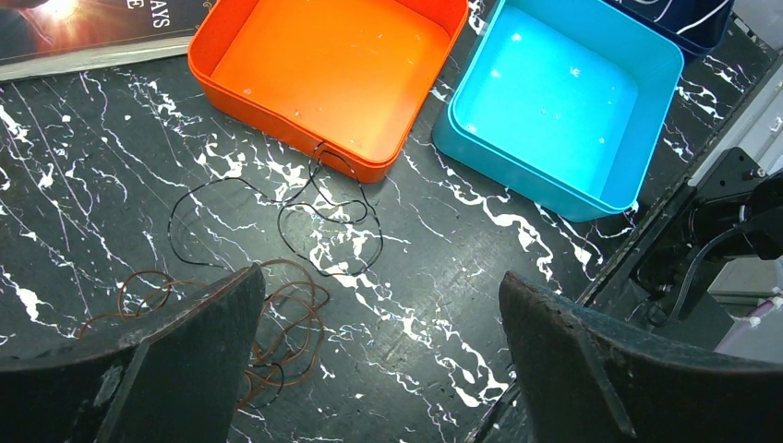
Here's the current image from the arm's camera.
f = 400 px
| tool tip to the orange tray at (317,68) along axis | 27.1 cm |
| the book from gripper fingertips | 37.0 cm |
| required lateral move for the orange tray | left |
